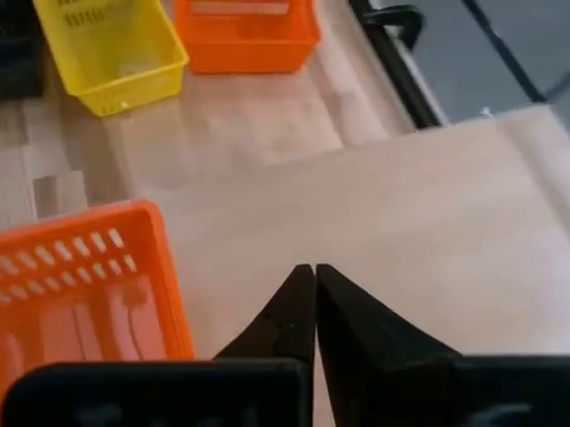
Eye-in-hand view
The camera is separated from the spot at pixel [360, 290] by 3.4in.
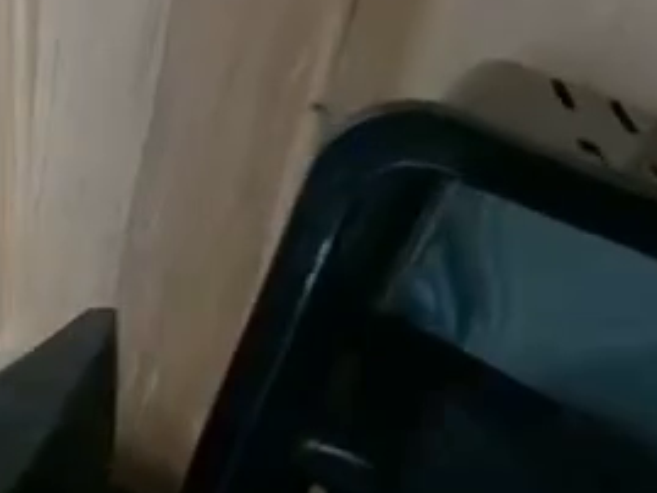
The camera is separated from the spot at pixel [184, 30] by 4.6in.
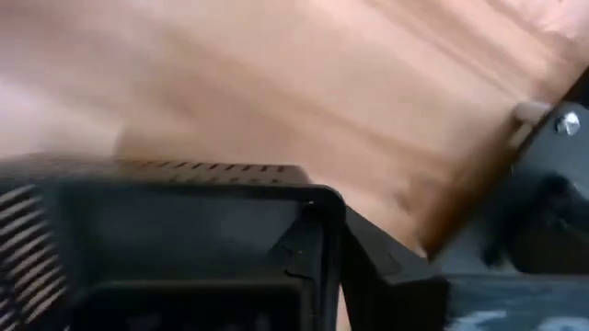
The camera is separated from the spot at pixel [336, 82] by 6.0in.
